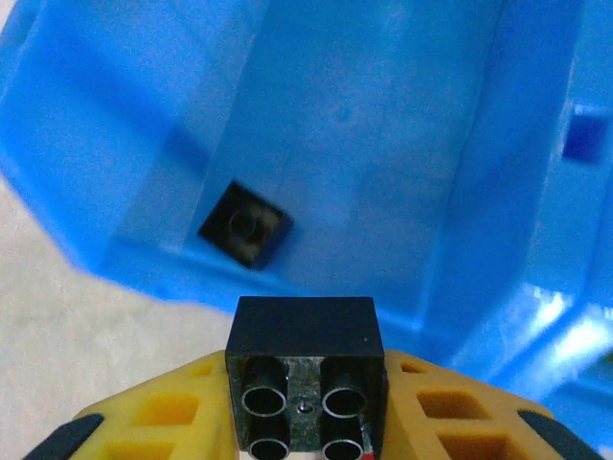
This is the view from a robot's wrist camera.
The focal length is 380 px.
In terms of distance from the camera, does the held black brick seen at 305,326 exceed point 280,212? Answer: No
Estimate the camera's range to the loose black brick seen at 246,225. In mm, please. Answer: 174 millimetres
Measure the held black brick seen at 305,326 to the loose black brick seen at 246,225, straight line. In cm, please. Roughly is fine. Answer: 10 centimetres
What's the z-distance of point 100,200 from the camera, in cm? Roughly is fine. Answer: 14 centimetres
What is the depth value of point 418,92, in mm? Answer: 192 millimetres
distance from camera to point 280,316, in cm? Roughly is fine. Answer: 9 centimetres
